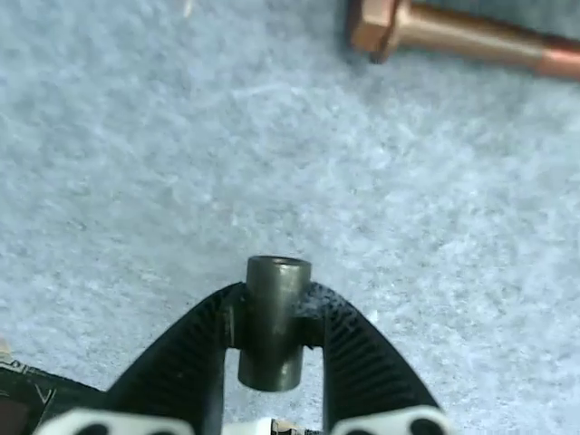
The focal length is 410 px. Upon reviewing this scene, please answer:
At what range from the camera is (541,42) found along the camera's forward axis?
0.100m

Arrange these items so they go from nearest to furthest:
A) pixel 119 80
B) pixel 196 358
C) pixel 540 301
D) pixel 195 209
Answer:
1. pixel 196 358
2. pixel 119 80
3. pixel 195 209
4. pixel 540 301

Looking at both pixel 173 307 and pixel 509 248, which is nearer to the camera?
pixel 509 248

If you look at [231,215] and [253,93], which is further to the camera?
[231,215]

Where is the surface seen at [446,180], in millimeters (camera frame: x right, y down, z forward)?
(48, -12, 135)

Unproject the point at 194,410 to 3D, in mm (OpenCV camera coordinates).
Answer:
(-20, 37, 79)

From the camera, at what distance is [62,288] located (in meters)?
0.175

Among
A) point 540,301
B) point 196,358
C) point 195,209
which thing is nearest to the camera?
point 196,358

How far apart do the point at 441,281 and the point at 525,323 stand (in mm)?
50

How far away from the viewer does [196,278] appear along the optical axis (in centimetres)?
16.9

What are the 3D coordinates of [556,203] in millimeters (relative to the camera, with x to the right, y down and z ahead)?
(87, -5, 140)

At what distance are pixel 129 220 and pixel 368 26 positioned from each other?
0.350 feet

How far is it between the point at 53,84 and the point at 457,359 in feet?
0.659

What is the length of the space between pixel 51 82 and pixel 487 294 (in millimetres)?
172

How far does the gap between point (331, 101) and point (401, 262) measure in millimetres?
73

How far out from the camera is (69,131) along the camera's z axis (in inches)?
5.00

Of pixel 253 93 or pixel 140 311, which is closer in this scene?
pixel 253 93

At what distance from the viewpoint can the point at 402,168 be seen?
132mm

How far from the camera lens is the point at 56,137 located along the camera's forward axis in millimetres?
128

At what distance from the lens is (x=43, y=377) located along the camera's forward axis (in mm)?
222

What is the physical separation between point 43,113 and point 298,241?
0.302 feet

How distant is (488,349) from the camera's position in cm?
19.6

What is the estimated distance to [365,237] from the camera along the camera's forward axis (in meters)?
0.152
